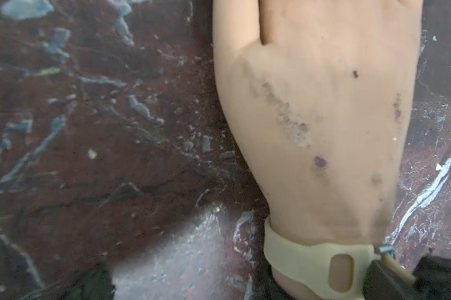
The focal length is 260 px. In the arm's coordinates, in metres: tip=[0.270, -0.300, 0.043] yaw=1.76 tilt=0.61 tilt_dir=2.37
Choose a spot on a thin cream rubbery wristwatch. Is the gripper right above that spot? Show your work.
Thin cream rubbery wristwatch: pixel (304, 256)
Going straight down, the gripper lands at: (204, 235)
Error right in the image: about 0.028 m
Error up in the image: about 0.001 m
Image right, in the arm's axes = (cos(yaw), sin(yaw)) = (cos(1.76), sin(1.76)) = (-0.188, 0.982)
Image up, in the arm's axes = (-sin(yaw), cos(yaw)) = (-0.982, -0.188)
Move = error right * image right + error up * image up = 0.028 * (-0.188, 0.982) + 0.001 * (-0.982, -0.188) = (-0.006, 0.027) m
New position = tip + move = (0.270, -0.300) + (-0.006, 0.027) = (0.264, -0.273) m
Length of the move = sqrt((-0.006)^2 + 0.027^2) = 0.028 m
Lined up (within 0.02 m)? 0.028 >= 0.02, so no
